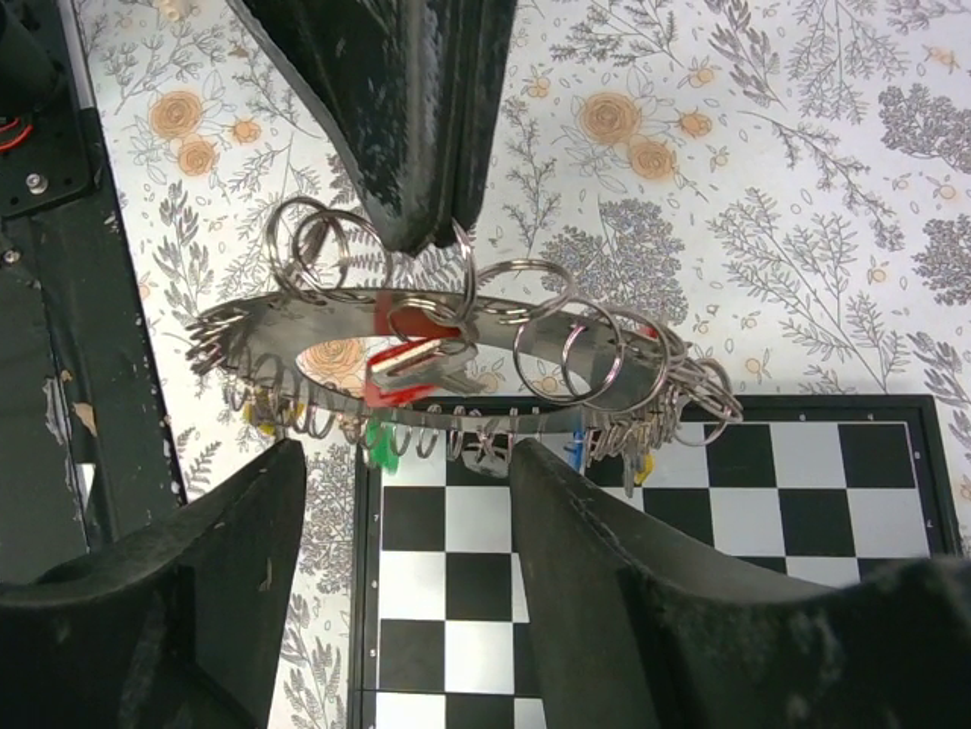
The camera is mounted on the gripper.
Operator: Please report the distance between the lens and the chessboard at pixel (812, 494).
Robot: 347 mm
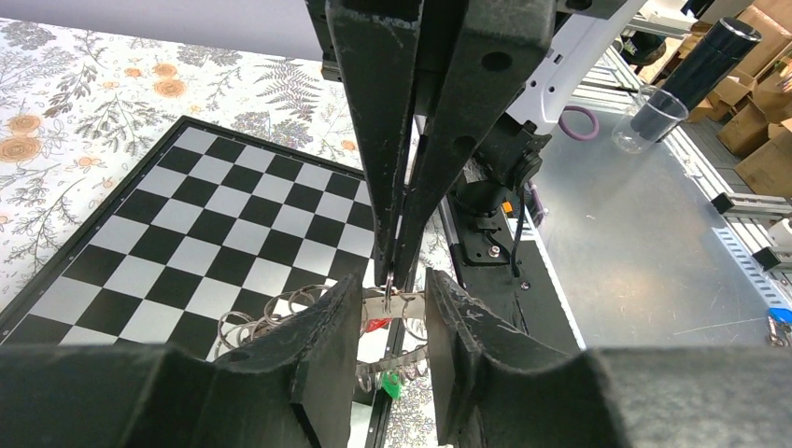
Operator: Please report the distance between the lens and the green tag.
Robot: 348 mm
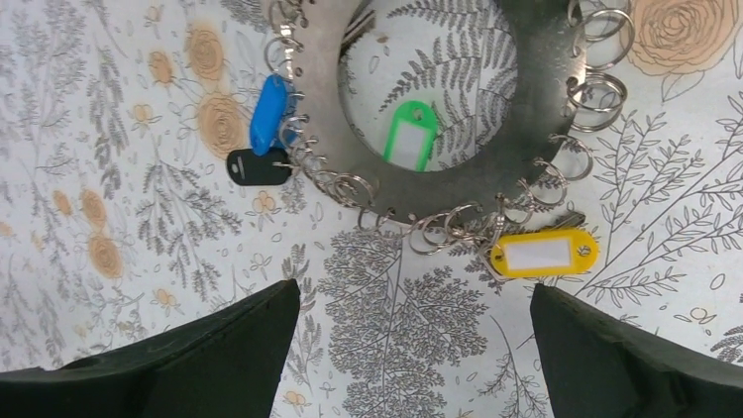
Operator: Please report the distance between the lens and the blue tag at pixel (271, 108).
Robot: 221 mm
